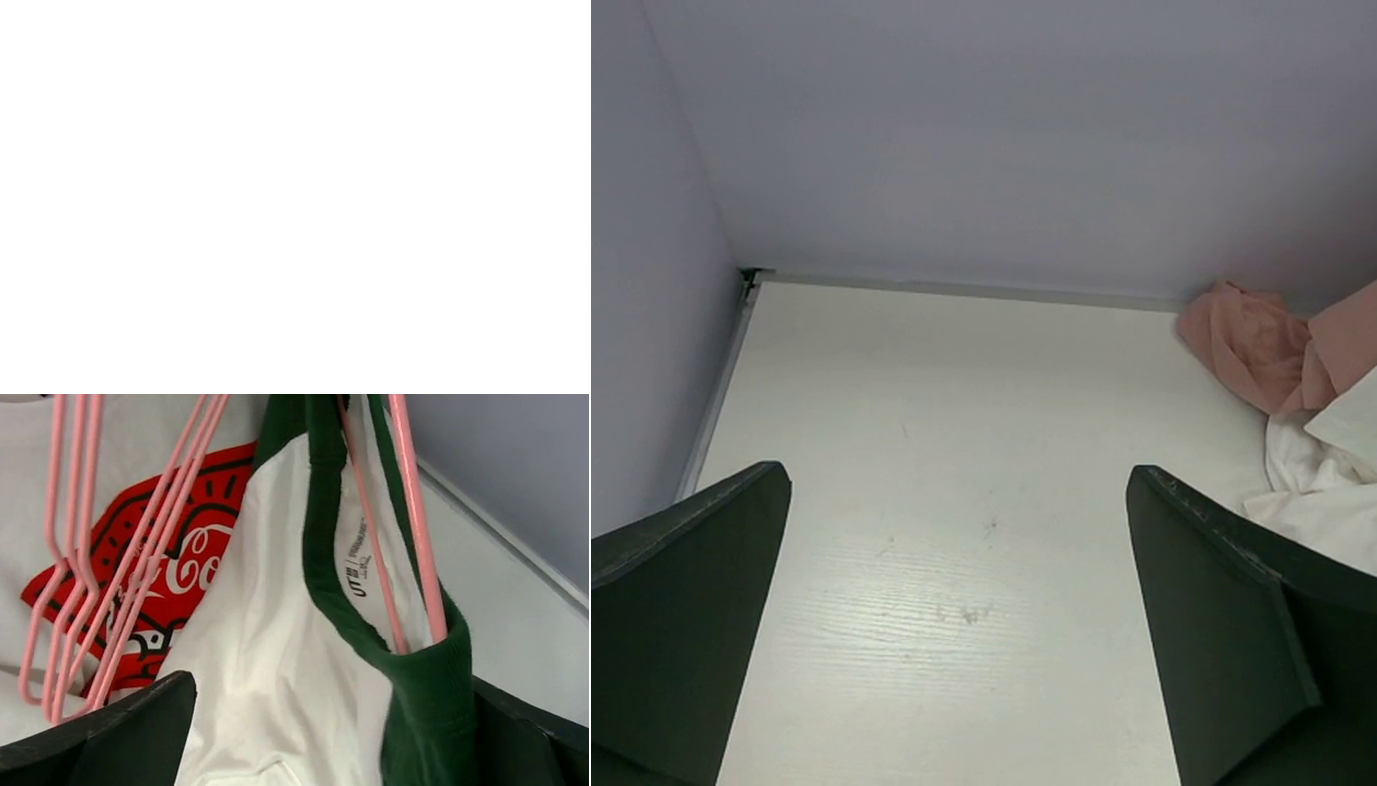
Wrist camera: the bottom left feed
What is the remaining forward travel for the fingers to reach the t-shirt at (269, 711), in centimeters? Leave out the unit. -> 14
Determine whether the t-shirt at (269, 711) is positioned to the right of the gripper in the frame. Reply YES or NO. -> NO
